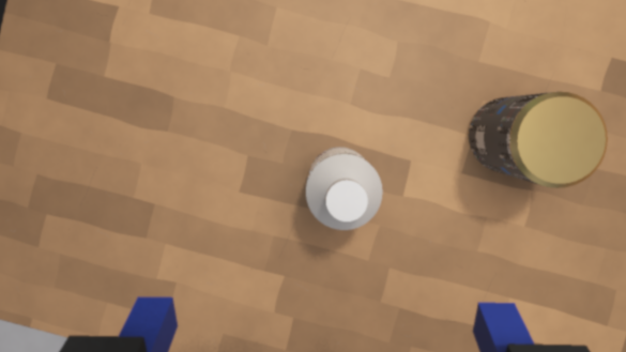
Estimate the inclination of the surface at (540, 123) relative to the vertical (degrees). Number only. 90
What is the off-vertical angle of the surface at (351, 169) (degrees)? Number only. 35
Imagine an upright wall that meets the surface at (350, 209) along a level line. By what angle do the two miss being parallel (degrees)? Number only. 90
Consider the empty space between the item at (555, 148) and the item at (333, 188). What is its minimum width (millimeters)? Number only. 101
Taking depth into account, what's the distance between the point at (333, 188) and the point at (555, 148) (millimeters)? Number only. 172
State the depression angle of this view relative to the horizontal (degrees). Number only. 83
